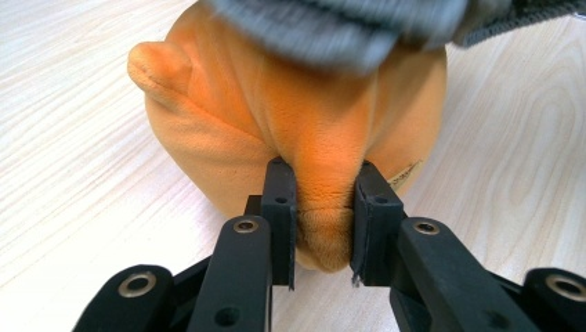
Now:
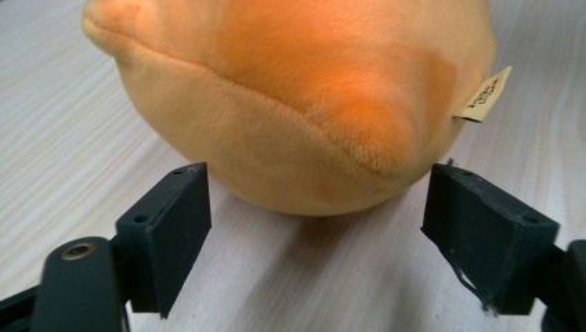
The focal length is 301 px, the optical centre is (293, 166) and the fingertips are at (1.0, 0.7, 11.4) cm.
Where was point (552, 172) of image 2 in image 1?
[480, 225]
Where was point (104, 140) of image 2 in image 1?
[107, 143]
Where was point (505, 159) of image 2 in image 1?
[446, 210]
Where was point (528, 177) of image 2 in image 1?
[461, 228]
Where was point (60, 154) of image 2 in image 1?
[65, 151]
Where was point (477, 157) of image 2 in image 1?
[424, 204]
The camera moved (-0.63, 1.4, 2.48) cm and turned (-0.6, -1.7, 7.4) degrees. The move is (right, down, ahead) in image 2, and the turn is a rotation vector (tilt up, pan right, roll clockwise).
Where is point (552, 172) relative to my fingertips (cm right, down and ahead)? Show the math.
Match in image 1: (480, 225)
Lens distortion: small
With the camera's turn undone = (480, 225) rotated by (0.6, 1.7, -7.4) degrees = (498, 197)
Disparity in x = 498 − 552 = -54 px
Pixels from centre = 498 − 293 = 205 px
Depth = (focal length × move right − pixels from centre × move ahead) ÷ disparity = (301 × (-0.63) − 205 × 2.48) ÷ (-54) = (-189.63 − 508.4) ÷ (-54) = -698.03 ÷ (-54) = 12.9 cm
Right of the camera = (x − centre x) × depth ÷ focal length = (552 − 293) × 12.9 ÷ 301 = 11.1 cm
Down from the camera = (y − centre y) × depth ÷ focal length = (172 − 166) × 12.9 ÷ 301 = 0.3 cm
From the fingertips = (right, down, depth) − fingertips = (11.1, 0.3, 12.9) − (1.0, 0.7, 11.4) = (10.1, -0.4, 1.5) cm
Would the fingertips close on that exact spot? no
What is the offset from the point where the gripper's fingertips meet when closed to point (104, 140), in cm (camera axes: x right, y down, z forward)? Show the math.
Match in image 1: (107, 143)
Lens distortion: small
With the camera's turn undone = (107, 143) rotated by (0.6, 1.7, -7.4) degrees = (117, 163)
Disparity in y = 163 − 140 = 23 px
Pixels from centre = 163 − 166 = -3 px
Depth = (focal length × move down − pixels from centre × move ahead) ÷ disparity = (301 × 1.4 − (-3) × 2.48) ÷ 23 = (421.4 − (-7.44)) ÷ 23 = 428.84 ÷ 23 = 18.6 cm
Right of the camera = (x − centre x) × depth ÷ focal length = (104 − 293) × 18.6 ÷ 301 = -11.7 cm
Down from the camera = (y − centre y) × depth ÷ focal length = (140 − 166) × 18.6 ÷ 301 = -1.6 cm
From the fingertips = (right, down, depth) − fingertips = (-11.7, -1.6, 18.6) − (1.0, 0.7, 11.4) = (-12.7, -2.3, 7.2) cm
Would the fingertips close on that exact spot? no
